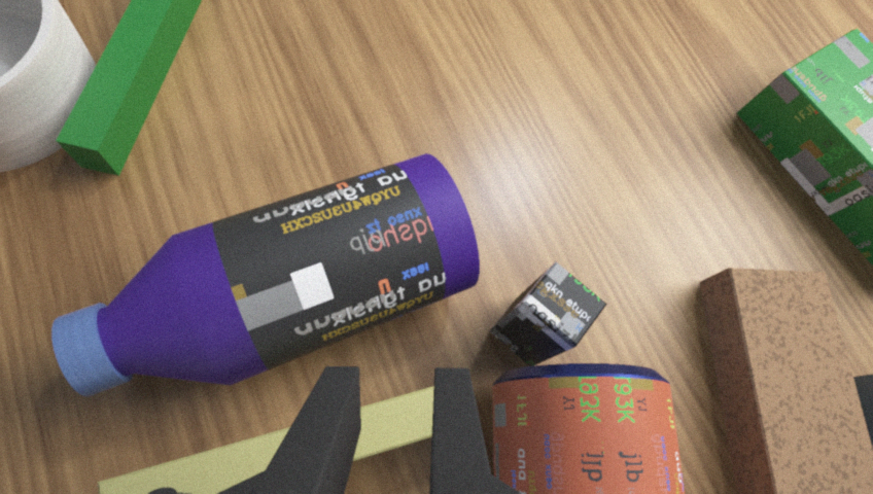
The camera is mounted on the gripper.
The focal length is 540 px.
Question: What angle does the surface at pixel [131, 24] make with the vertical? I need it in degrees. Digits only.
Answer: 90

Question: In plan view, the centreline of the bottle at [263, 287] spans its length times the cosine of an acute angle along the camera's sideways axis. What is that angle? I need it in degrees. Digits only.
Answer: 24

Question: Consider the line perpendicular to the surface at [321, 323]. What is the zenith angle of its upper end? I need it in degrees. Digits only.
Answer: 57

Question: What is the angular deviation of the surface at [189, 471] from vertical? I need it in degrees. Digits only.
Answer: 90

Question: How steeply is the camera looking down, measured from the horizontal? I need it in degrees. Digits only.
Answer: 68

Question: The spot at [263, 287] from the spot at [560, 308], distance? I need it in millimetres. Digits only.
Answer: 105

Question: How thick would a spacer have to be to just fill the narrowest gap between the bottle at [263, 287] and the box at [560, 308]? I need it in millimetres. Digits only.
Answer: 18

